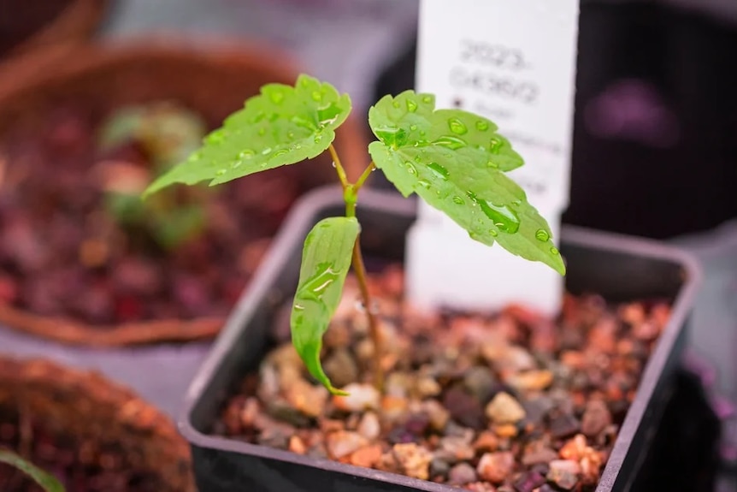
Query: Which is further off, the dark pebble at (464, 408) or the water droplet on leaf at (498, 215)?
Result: dark pebble
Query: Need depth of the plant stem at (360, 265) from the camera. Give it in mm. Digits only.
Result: 233
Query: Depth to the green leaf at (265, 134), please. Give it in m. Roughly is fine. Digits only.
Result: 0.23
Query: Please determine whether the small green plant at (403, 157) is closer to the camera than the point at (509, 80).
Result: yes
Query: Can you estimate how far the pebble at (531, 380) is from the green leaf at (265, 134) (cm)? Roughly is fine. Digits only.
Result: 6
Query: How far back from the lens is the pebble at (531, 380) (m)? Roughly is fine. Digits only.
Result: 0.25
